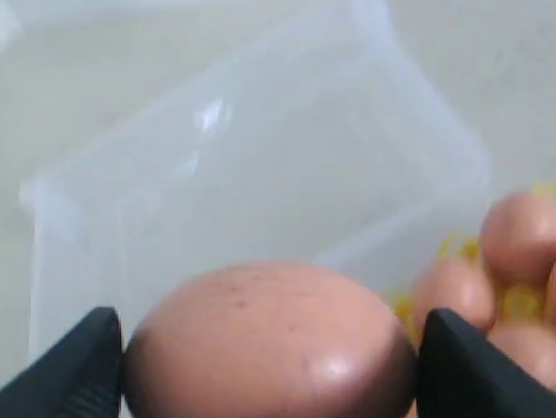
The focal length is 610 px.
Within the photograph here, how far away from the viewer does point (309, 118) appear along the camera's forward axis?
569mm

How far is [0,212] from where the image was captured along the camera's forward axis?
72.5cm

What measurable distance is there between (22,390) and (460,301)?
25.2 cm

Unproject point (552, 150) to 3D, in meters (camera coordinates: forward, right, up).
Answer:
(0.425, 0.191, 0.041)

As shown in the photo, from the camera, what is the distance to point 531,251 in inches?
12.14

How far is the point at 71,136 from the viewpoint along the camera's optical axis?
2.468ft

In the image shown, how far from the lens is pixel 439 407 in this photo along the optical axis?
0.107 metres

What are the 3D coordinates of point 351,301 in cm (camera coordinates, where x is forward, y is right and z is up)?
(11.0, 1.3, -1.7)

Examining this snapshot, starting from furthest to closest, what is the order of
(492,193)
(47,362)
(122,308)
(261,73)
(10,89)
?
(10,89) → (261,73) → (122,308) → (492,193) → (47,362)

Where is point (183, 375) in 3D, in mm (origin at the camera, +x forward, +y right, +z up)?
(100, -15, -27)

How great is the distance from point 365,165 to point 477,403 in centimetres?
41.2

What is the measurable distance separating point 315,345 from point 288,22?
0.607m

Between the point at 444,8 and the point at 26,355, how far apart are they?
502 millimetres

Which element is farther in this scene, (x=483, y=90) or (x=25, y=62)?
(x=25, y=62)

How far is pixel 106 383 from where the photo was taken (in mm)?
105

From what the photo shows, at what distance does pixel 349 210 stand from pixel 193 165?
198 mm

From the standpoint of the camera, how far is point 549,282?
0.298 metres

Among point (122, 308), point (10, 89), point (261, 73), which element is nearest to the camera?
point (122, 308)

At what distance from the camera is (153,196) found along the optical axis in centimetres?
60.2

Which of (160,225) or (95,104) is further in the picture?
(95,104)

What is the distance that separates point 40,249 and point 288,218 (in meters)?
0.218

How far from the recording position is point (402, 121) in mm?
509

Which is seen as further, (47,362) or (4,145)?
(4,145)
